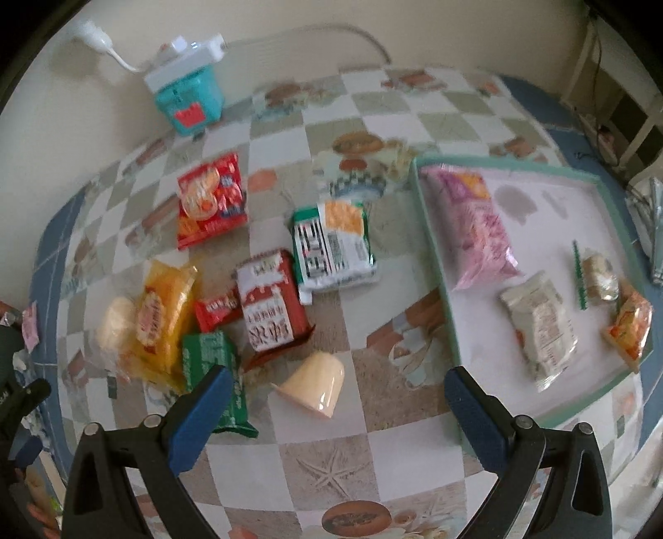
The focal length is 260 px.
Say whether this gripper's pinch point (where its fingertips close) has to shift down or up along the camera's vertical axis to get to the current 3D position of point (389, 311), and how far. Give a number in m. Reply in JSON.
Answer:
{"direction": "up", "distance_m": 0.022}

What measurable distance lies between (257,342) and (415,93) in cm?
35.4

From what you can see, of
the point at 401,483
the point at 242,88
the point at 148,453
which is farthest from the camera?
the point at 242,88

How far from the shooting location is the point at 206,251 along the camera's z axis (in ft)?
0.688

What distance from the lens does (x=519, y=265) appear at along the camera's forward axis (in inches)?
6.96

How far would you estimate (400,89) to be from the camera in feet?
0.848

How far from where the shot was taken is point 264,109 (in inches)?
10.55

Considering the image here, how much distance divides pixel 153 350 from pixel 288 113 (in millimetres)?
298

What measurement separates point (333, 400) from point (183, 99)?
37.6cm

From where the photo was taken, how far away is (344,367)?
172 mm

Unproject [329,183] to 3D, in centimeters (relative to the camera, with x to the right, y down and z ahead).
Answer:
(-0.6, -9.8, 21.7)

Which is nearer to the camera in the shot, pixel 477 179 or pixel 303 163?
pixel 477 179

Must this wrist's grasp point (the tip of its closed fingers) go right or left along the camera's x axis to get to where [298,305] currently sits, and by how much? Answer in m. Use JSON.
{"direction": "left", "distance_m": 0.025}

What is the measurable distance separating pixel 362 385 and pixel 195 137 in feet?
1.213

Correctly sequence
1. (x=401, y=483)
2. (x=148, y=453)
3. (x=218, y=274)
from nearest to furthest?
(x=148, y=453) < (x=401, y=483) < (x=218, y=274)

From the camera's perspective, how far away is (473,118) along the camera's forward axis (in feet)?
0.768

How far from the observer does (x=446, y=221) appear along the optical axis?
0.166 meters

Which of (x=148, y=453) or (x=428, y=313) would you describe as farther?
(x=428, y=313)

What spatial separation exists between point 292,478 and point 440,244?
0.665 ft

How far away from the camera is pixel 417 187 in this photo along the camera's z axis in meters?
0.177

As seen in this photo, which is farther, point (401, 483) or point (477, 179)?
point (477, 179)

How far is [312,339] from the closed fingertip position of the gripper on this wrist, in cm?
5.4

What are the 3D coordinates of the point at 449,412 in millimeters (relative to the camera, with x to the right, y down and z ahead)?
(82, 86, 156)

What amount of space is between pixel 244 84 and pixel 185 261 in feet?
0.999

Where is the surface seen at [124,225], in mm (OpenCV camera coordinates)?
(-275, -87, 239)

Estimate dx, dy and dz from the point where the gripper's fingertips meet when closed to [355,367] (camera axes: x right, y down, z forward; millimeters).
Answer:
(12, 16, 42)

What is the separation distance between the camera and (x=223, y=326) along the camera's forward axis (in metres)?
0.187
